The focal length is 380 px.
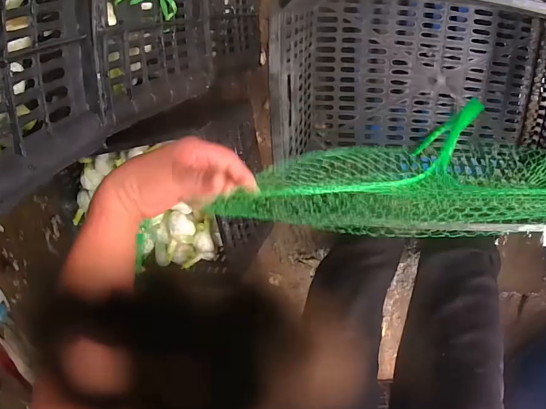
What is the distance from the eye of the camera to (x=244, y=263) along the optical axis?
2.382 ft

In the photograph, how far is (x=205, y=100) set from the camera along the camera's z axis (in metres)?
0.721

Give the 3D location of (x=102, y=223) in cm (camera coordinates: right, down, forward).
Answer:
(-15.8, 1.5, 32.4)

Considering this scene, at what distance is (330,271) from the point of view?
723mm

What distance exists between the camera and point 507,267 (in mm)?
809

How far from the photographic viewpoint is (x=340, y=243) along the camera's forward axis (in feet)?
2.637

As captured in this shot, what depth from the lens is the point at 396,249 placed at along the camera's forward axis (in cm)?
77.9

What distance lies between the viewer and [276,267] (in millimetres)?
937

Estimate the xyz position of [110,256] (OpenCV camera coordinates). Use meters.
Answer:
(-0.156, 0.045, 0.332)

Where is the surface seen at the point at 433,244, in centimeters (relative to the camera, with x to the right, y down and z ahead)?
(32.0, 8.3, 71.8)

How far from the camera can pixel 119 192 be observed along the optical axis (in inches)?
12.95

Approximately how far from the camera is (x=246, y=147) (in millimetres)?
797
